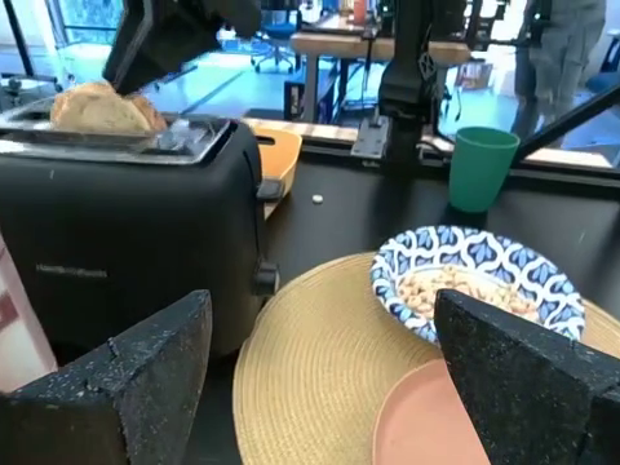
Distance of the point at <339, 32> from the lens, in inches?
78.0 inches.
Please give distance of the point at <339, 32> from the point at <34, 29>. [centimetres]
335.5 centimetres.
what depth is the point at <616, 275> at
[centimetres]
48.7 centimetres.
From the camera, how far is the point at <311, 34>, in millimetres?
1956 millimetres.
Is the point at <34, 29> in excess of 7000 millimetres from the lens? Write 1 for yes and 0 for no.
0
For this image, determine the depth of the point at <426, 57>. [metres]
0.617 metres.
